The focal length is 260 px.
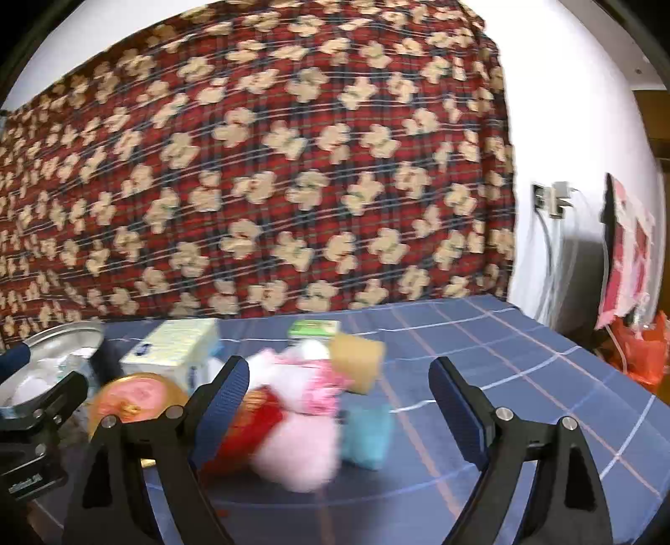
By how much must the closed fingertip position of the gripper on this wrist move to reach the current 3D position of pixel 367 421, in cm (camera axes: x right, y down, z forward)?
(2.3, 7.6, 6.7)

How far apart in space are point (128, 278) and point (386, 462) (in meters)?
0.55

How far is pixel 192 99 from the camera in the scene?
1.090ft

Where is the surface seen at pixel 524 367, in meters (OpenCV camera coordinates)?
(0.257, 0.107, 0.273)

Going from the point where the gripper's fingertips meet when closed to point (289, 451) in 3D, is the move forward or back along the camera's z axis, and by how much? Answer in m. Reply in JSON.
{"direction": "forward", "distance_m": 0.030}

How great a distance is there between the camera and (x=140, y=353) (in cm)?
23.5

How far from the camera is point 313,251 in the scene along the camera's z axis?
481mm

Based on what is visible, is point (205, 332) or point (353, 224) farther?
point (353, 224)

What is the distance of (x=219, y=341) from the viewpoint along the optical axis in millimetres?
353

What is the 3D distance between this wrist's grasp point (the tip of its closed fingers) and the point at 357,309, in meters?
0.39

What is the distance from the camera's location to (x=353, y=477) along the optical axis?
0.16 m

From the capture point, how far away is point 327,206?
459mm

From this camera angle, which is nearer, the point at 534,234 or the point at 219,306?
the point at 219,306

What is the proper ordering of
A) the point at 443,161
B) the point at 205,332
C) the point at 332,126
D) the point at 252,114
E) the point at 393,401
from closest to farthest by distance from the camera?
the point at 393,401
the point at 205,332
the point at 252,114
the point at 332,126
the point at 443,161

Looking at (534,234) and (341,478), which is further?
(534,234)

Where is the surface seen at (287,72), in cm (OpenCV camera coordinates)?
(-9.3, -39.7, 34.1)

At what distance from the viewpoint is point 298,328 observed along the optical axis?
1.246ft

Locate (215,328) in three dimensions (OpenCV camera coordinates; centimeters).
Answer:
(-17.8, 5.7, 34.4)

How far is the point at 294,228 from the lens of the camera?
0.46m

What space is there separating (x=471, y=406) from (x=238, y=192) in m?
0.46

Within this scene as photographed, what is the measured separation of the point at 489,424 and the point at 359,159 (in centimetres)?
47.7

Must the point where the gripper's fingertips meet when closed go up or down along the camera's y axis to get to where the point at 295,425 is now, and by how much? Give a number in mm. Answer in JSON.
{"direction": "down", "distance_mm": 71}

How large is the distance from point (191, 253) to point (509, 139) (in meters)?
0.74

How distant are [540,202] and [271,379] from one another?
2.611 ft

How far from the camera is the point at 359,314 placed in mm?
490

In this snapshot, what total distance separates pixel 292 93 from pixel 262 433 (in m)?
0.50

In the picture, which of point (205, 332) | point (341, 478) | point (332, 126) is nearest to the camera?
point (341, 478)
